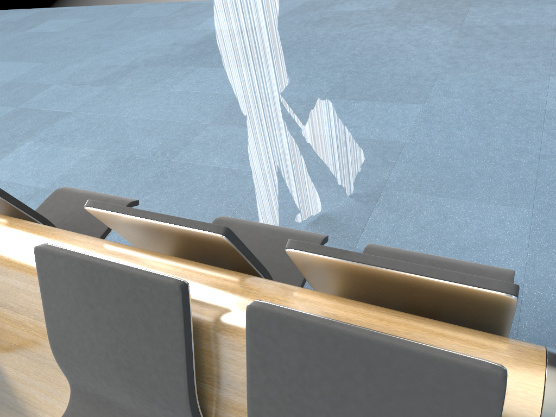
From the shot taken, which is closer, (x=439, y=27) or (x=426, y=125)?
(x=426, y=125)

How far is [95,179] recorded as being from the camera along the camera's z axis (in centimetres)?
326

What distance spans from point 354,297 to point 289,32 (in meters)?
4.19

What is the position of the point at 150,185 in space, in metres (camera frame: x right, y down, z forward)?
(-0.82, -0.15, 3.09)

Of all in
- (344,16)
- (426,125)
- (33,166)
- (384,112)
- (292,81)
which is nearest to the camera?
(426,125)

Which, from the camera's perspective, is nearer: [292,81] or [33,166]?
[33,166]

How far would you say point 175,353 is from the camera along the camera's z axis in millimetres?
1122

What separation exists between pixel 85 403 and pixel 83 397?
2 centimetres

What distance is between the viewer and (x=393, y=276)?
102 centimetres

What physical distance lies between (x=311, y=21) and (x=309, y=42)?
0.59m

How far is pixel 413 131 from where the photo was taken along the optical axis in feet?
10.0

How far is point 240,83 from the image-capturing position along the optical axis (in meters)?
1.94

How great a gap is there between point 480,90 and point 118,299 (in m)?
2.98

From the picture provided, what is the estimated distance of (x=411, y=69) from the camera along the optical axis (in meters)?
3.76

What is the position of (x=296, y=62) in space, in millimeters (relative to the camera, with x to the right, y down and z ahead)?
(161, -1299, 4273)

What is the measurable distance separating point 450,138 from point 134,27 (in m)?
4.62

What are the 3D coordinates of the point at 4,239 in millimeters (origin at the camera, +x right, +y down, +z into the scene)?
(-856, 96, 1507)

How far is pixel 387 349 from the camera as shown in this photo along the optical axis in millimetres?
859

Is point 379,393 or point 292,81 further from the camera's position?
point 292,81

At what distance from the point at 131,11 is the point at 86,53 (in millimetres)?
1524

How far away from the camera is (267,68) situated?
1985 mm

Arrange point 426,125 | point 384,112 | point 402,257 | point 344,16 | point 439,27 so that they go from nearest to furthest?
point 402,257
point 426,125
point 384,112
point 439,27
point 344,16

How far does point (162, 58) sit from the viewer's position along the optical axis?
16.3 ft
